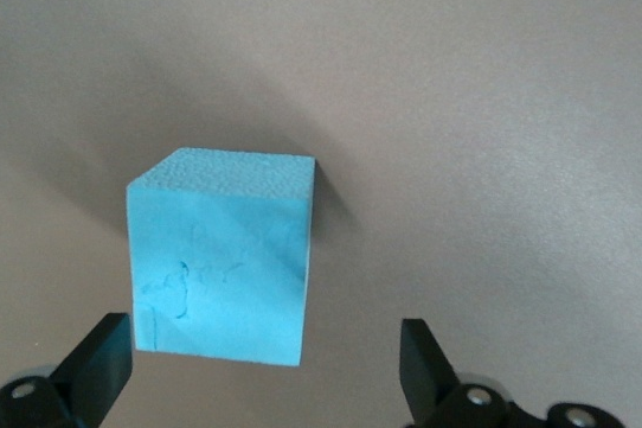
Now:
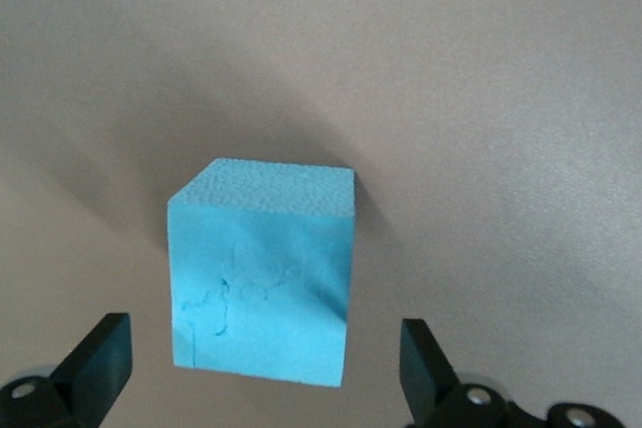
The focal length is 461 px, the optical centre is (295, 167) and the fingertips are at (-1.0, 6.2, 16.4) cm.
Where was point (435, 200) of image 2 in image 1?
[393, 187]
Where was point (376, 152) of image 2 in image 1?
[336, 140]
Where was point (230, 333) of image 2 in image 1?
[190, 316]
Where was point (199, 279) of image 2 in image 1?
[159, 262]
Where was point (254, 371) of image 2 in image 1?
[214, 353]
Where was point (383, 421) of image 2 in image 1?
[349, 405]
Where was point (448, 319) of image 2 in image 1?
[409, 303]
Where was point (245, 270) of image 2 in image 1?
[203, 253]
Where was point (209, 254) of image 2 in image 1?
[168, 238]
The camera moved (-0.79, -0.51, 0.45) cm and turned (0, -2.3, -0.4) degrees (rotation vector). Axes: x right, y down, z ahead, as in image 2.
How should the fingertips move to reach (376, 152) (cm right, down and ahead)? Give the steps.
Match in image 1: (336, 140)
Lens distortion: small
Corrected for the turn = (336, 140) rotated by (0, 2.3, 0.4) degrees = (355, 140)
Shift in x = 355 − 376 = -21 px
Pixels from centre = 355 − 295 = 60 px
Depth = (focal length × move right − pixels from centre × move ahead) ÷ shift = (461 × (-0.79) − 60 × 0.45) ÷ (-21) = (-364.19 − 27) ÷ (-21) = -391.19 ÷ (-21) = 18.6 cm
Right of the camera = (x − centre x) × depth ÷ focal length = (376 − 295) × 18.6 ÷ 461 = 3.3 cm
Down from the camera = (y − centre y) × depth ÷ focal length = (152 − 167) × 18.6 ÷ 461 = -0.6 cm
From the fingertips = (right, down, depth) − fingertips = (3.3, -0.6, 18.6) − (-1.0, 6.2, 16.4) = (4.3, -6.8, 2.2) cm
Between the fingers? no
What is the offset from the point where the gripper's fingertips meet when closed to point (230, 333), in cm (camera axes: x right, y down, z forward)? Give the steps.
Match in image 1: (190, 316)
Lens distortion: small
Corrected for the turn = (190, 316) rotated by (0, 2.3, 0.4) degrees = (208, 314)
Shift in x = 208 − 230 = -22 px
Pixels from centre = 208 − 295 = -87 px
Depth = (focal length × move right − pixels from centre × move ahead) ÷ shift = (461 × (-0.79) − (-87) × 0.45) ÷ (-22) = (-364.19 − (-39.15)) ÷ (-22) = -325.04 ÷ (-22) = 14.8 cm
Right of the camera = (x − centre x) × depth ÷ focal length = (230 − 295) × 14.8 ÷ 461 = -2.1 cm
Down from the camera = (y − centre y) × depth ÷ focal length = (333 − 167) × 14.8 ÷ 461 = 5.3 cm
From the fingertips = (right, down, depth) − fingertips = (-2.1, 5.3, 14.8) − (-1.0, 6.2, 16.4) = (-1.1, -0.9, -1.6) cm
Between the fingers? maybe
